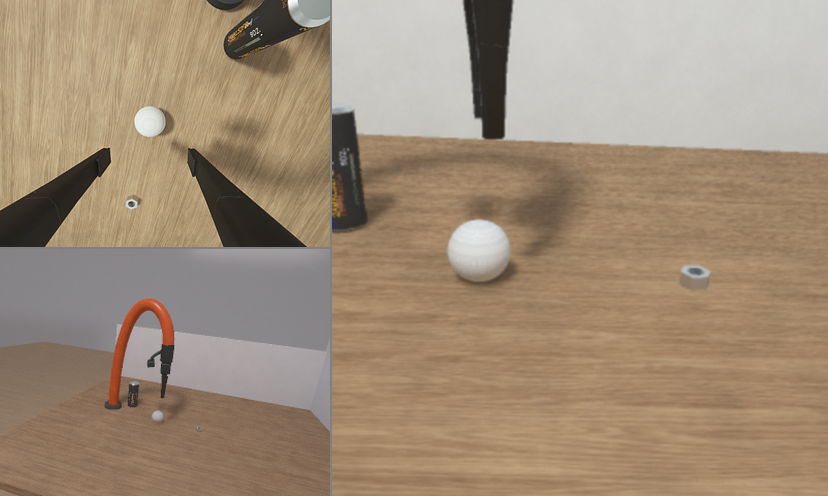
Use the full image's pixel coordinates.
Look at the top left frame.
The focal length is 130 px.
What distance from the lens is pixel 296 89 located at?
26.7 centimetres

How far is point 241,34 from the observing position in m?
0.19

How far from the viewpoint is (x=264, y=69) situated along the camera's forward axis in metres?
0.26

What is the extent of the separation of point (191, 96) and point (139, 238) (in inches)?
14.90

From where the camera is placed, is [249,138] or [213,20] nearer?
[213,20]

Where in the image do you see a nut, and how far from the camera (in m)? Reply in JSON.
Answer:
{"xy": [132, 204], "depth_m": 0.312}

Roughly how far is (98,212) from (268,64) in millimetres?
493

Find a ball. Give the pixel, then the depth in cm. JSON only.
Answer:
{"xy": [149, 121], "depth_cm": 21.6}

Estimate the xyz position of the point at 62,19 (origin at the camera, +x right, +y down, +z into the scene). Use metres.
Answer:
(-0.176, -0.179, 0.227)

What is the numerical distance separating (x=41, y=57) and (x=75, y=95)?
83 mm

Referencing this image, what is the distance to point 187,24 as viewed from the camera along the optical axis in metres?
0.23

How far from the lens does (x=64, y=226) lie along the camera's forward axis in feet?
1.07

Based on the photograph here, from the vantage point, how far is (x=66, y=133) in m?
0.27

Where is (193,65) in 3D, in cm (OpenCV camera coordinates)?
(5.4, -11.0, 25.0)

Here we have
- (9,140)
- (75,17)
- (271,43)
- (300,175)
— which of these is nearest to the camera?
(271,43)

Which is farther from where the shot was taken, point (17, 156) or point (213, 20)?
point (17, 156)

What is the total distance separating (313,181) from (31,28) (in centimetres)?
67.1

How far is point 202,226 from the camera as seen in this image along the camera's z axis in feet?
1.12

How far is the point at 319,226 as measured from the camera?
1.158 feet

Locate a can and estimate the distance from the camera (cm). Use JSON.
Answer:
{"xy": [274, 24], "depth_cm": 13.9}
